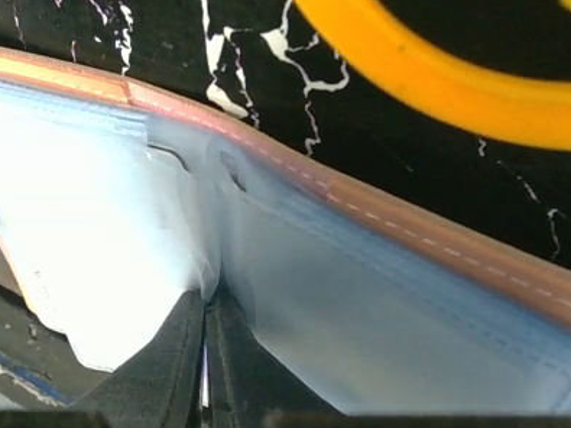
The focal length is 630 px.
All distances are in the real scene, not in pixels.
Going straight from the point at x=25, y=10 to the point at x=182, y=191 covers 1.7 inches.
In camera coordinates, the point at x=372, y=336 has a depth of 4.6 inches.
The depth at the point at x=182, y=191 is 4.7 inches.
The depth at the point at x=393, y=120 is 3.6 inches.
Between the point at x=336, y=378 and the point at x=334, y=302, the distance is 0.9 inches.
